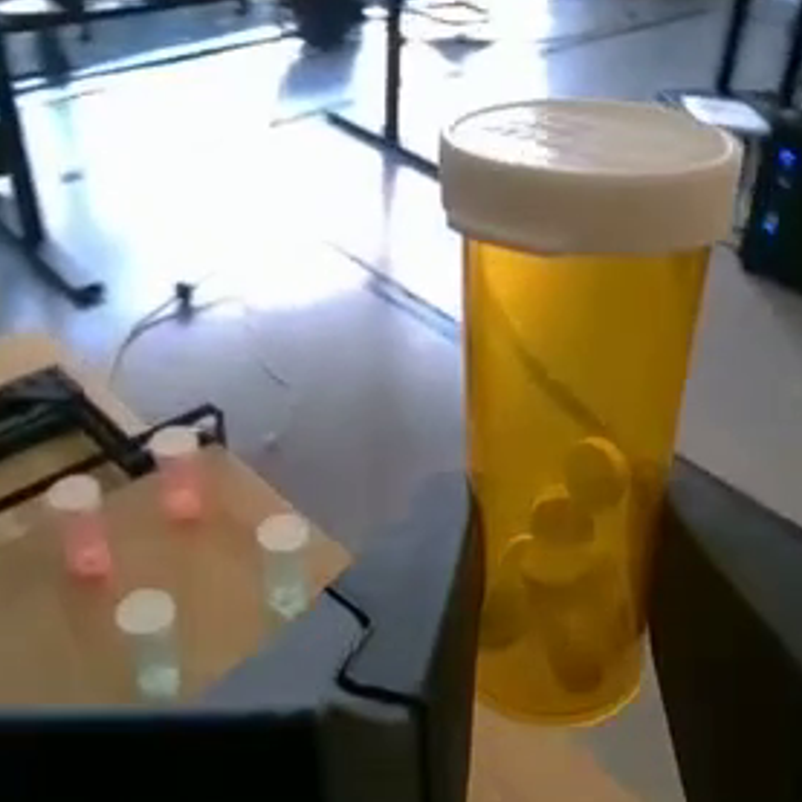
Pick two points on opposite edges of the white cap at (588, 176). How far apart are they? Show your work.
Real span ≈ 2.5 cm
Opposite edges: (441, 176), (736, 176)
Apparent span = 736 - 441 = 295 px
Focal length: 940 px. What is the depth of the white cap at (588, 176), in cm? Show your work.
Distance from the camera = focal length · real span / apparent span = 940 · 2.5 / 295 = 8.0 cm
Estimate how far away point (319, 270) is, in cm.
287.2
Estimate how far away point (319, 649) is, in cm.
6.5
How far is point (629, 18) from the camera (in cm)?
517.8
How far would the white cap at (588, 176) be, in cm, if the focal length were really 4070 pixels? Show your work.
Distance from the camera = focal length · real span / apparent span = 4070 · 2.5 / 295 = 34.5 cm
